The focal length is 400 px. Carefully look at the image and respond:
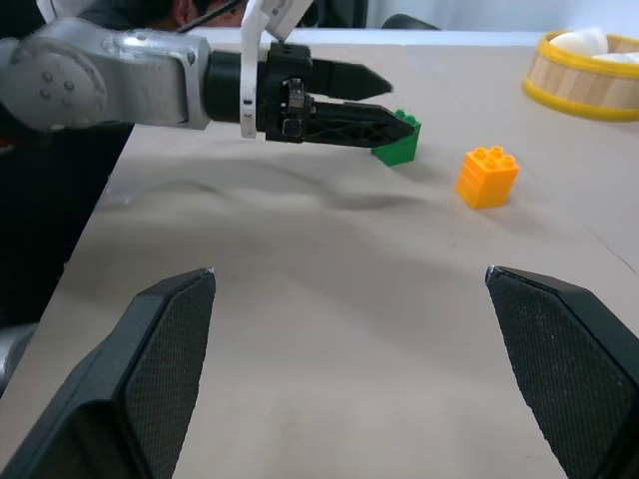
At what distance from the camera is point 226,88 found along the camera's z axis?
259 millimetres

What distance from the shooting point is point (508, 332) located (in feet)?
0.306

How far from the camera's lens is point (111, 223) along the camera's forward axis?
282mm

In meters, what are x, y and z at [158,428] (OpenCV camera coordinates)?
(-0.027, 0.032, 0.066)

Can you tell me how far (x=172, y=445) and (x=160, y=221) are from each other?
0.238 meters

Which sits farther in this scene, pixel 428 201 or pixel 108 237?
pixel 428 201

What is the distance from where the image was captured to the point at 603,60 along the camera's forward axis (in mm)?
476

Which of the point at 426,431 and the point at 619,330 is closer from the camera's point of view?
the point at 619,330

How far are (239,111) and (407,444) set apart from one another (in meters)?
0.223

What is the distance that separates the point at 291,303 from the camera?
0.783 ft

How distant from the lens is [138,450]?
60mm

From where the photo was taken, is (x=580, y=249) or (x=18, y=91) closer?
(x=18, y=91)

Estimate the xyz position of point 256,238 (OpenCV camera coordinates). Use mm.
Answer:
(-41, -1, 280)

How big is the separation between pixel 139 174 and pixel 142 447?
310 millimetres

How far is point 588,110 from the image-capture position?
0.506 meters

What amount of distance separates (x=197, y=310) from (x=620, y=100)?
609mm

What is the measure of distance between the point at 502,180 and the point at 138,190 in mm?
295

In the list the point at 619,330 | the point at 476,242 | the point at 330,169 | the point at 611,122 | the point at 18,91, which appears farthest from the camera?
the point at 611,122

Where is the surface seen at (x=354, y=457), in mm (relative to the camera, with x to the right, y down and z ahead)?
(18, 98, 176)

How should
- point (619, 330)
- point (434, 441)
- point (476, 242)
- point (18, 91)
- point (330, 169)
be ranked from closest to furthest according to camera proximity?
point (619, 330) < point (434, 441) < point (18, 91) < point (476, 242) < point (330, 169)

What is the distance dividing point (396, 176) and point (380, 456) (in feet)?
0.794

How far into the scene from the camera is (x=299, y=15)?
0.789ft

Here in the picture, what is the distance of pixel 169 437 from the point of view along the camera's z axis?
0.071 m
